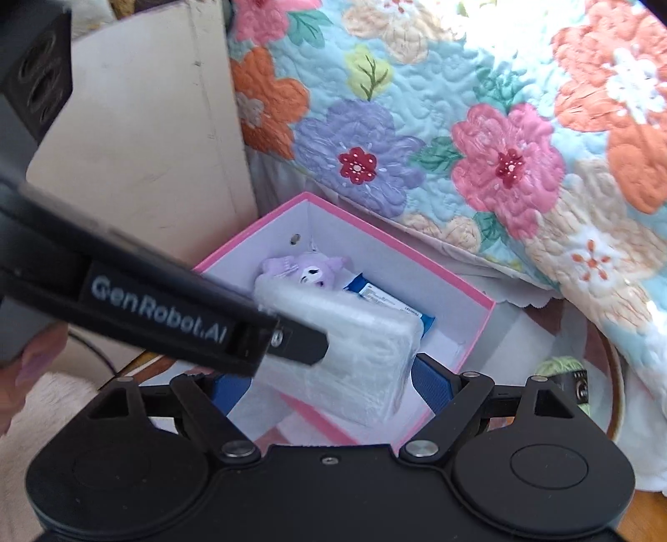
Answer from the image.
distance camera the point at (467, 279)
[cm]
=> About 39.4 centimetres.
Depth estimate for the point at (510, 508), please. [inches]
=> Somewhere near 1.4 inches.
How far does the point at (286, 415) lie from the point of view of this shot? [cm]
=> Roughly 32.7 centimetres from the viewpoint.
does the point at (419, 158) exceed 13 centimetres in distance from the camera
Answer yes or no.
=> yes
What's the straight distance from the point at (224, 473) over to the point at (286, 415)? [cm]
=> Somewhere around 30.0 centimetres.
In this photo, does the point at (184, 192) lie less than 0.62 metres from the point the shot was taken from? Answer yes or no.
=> yes
